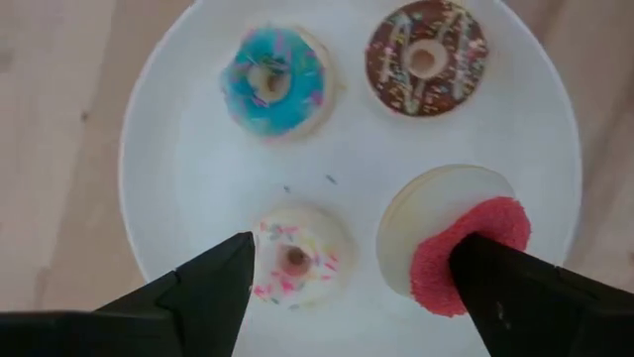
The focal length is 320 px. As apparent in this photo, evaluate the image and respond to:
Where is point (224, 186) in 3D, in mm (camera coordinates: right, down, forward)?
(-47, 3, 160)

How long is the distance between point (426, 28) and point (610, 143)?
107 millimetres

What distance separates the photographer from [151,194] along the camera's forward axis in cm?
15.8

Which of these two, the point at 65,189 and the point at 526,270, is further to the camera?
the point at 65,189

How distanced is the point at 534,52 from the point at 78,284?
0.264 meters

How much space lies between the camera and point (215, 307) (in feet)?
0.249

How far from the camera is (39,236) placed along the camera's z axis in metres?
0.185

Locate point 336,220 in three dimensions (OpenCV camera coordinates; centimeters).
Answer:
(0.8, 1.9, 15.7)

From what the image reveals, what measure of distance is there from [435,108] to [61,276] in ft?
0.738

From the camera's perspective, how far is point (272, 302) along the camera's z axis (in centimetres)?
15.9

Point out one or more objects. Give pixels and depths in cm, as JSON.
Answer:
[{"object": "round white plate", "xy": [168, 149], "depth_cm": 15.4}, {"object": "tiny red donut", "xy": [433, 268], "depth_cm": 10.0}, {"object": "tiny blue donut", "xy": [272, 84], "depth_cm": 14.2}]

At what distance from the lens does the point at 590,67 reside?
0.147 meters

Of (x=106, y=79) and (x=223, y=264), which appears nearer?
(x=223, y=264)

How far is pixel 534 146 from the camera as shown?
13.9cm

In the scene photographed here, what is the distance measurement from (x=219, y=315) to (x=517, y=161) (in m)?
0.136

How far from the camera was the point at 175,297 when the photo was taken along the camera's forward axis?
0.206 feet

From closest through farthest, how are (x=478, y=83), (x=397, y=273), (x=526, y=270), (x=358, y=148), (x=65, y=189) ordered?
(x=526, y=270), (x=397, y=273), (x=478, y=83), (x=358, y=148), (x=65, y=189)

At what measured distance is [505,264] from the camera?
0.256 feet
